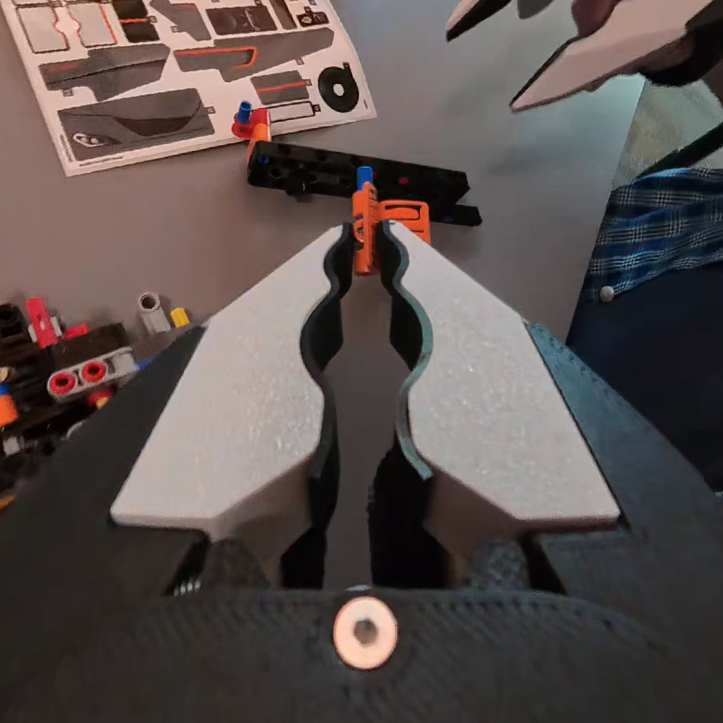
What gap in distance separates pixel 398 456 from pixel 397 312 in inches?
4.70

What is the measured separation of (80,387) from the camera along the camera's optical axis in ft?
0.483

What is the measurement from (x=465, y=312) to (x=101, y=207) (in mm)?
162

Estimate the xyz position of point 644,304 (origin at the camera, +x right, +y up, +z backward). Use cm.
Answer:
(14.9, 3.2, -26.2)

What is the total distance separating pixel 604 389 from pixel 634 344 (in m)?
0.193

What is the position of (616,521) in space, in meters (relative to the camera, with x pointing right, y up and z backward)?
(0.032, -0.019, -0.067)

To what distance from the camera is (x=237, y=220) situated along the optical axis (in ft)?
0.694

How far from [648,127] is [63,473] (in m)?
2.086

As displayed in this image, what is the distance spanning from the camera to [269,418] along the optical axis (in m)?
0.079

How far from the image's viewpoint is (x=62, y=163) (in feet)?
0.625

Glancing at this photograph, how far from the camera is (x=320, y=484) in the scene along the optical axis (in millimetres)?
75

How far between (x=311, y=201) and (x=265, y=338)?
5.95 inches

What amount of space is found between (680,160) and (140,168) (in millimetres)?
694

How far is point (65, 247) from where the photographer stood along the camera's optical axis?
0.185m

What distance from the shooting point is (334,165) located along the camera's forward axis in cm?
20.8

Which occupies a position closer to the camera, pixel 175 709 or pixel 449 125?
pixel 175 709

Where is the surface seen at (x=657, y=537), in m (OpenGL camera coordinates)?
(0.036, -0.020, -0.065)

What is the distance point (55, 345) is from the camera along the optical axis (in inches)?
5.81

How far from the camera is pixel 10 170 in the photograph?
0.600 feet
